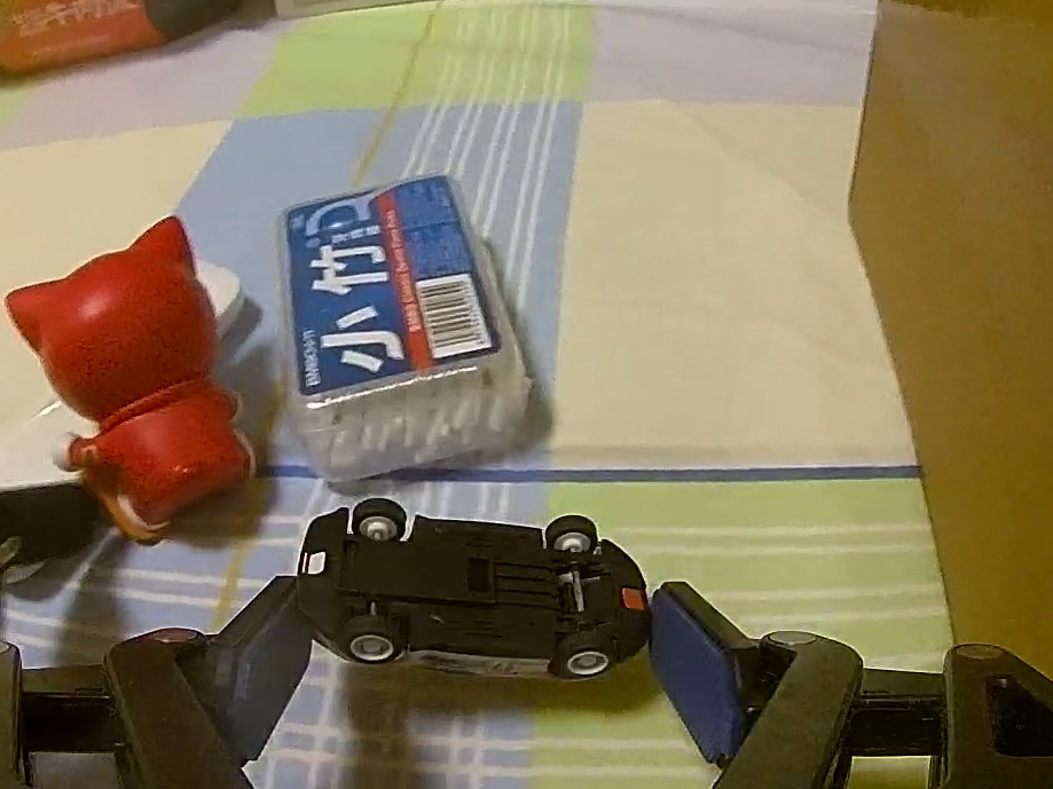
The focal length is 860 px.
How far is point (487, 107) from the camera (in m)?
0.314
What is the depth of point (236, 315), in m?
0.252
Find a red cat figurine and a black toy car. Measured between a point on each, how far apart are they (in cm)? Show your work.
Red cat figurine: at (124, 337), depth ≈ 18.3 cm
Black toy car: at (455, 594), depth ≈ 13.2 cm
Gap in the image plane ≈ 8.9 cm
Depth gap = 18.3 - 13.2 = 5.1 cm
Total distance = √(gap in the image plane² + depth gap²) = √(8.9² + 5.1²) = 10.3 cm
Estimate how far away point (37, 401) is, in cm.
23.8
